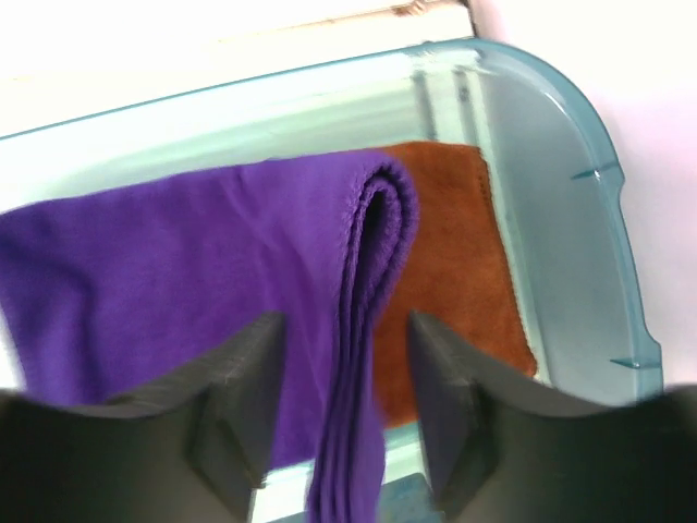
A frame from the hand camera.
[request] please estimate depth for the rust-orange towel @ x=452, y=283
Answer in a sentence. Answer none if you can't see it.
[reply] The z-distance from the camera to the rust-orange towel @ x=452, y=283 is 26.7 centimeters.
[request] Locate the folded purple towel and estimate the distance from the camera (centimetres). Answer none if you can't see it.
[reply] x=163, y=272, 24.5 centimeters
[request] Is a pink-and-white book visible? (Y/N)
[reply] N
